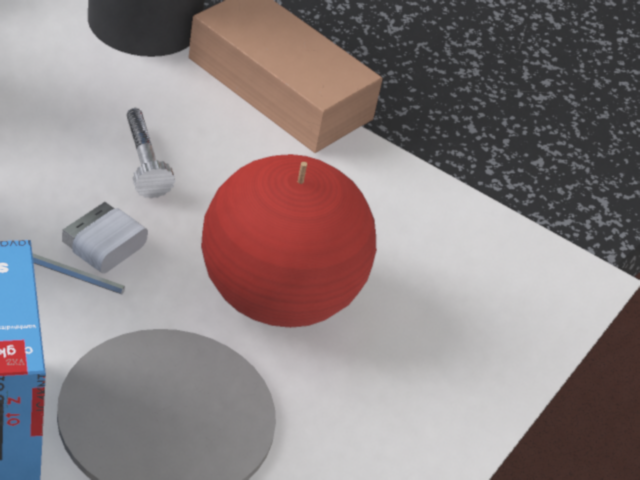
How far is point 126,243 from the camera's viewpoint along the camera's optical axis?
2.355 ft

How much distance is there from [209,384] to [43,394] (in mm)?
104

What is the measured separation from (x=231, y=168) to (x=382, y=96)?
10.4cm

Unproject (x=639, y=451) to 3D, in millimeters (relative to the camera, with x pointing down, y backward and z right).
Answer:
(236, -1799, 356)

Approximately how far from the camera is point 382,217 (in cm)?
77.1

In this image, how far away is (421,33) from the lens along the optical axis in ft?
2.89

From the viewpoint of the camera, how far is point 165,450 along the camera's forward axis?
2.128ft

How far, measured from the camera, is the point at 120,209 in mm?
748

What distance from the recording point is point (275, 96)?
31.36 inches

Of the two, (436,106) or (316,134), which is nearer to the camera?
(316,134)

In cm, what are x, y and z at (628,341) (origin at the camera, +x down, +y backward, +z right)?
(12.1, -191.7, 36.6)

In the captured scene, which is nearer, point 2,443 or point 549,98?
point 2,443

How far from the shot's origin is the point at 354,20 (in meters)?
0.88

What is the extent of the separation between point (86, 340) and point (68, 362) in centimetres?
1.5

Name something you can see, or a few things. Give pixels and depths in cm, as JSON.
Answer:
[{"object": "coaster", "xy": [165, 410], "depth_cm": 66.3}, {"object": "bolt", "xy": [150, 169], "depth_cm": 74.3}]

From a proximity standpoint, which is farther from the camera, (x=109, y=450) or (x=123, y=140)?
(x=123, y=140)

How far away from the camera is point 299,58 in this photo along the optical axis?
802 millimetres

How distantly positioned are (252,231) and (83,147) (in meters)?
0.14
